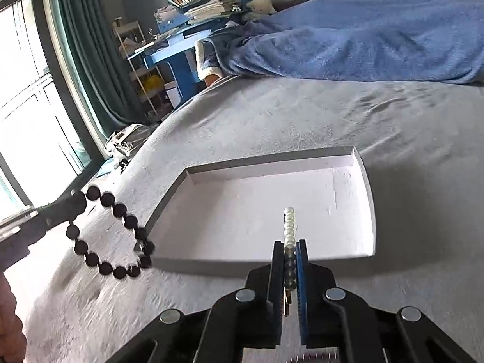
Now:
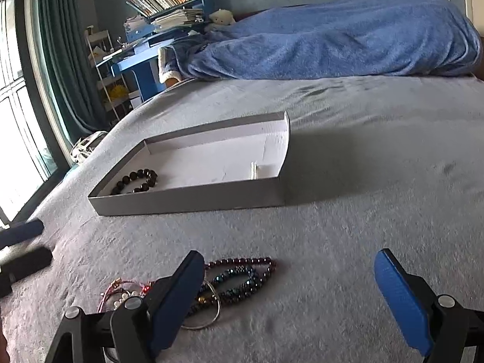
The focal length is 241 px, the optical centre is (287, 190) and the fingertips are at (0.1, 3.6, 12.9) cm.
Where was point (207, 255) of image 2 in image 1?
[293, 348]
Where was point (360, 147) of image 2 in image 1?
[441, 197]
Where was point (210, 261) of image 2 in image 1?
[297, 355]
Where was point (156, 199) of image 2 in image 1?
[221, 269]
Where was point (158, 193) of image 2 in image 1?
[224, 266]
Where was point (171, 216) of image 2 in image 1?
[239, 283]
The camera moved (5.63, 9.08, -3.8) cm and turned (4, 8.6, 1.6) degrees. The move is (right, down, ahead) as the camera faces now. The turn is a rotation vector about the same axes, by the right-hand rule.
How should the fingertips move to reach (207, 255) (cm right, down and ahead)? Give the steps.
In image 1: (293, 348)
Lens distortion: too large to triangulate
Depth ≈ 21.1 cm
Right of the camera ≈ -7.5 cm
Down from the camera ≈ 6.1 cm
Offset = (right, down, depth) - fingertips = (-7.5, 6.1, 21.1) - (0.1, 3.6, 12.9) = (-7.6, 2.5, 8.2) cm
Between the fingers? no
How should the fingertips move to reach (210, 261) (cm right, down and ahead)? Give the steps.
In image 1: (297, 355)
Lens distortion: too large to triangulate
Depth ≈ 20.6 cm
Right of the camera ≈ -7.1 cm
Down from the camera ≈ 6.4 cm
Offset = (right, down, depth) - fingertips = (-7.1, 6.4, 20.6) - (0.1, 3.6, 12.9) = (-7.2, 2.8, 7.7) cm
Between the fingers? no
